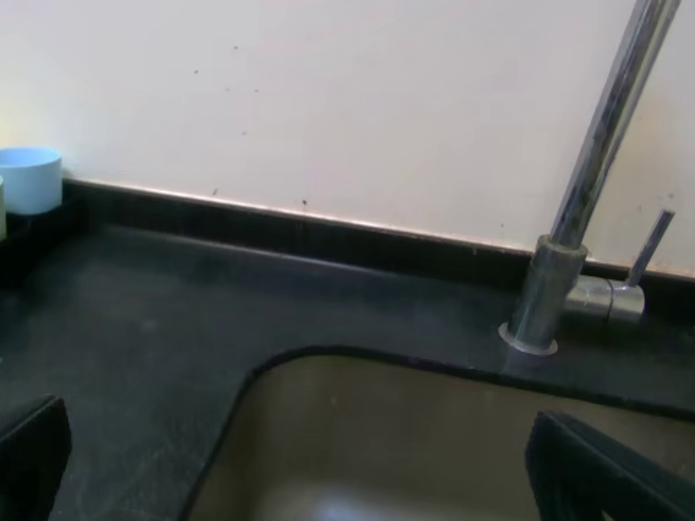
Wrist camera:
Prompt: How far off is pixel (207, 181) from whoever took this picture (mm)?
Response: Around 495 mm.

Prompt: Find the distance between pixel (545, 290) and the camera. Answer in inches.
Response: Looks like 14.9 in.

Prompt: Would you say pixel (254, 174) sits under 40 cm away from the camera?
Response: No.

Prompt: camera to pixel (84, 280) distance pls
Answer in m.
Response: 0.412 m, roughly.

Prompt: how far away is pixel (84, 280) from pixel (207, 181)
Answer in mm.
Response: Somewhere around 160 mm.

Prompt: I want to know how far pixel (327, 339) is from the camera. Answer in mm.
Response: Roughly 379 mm.

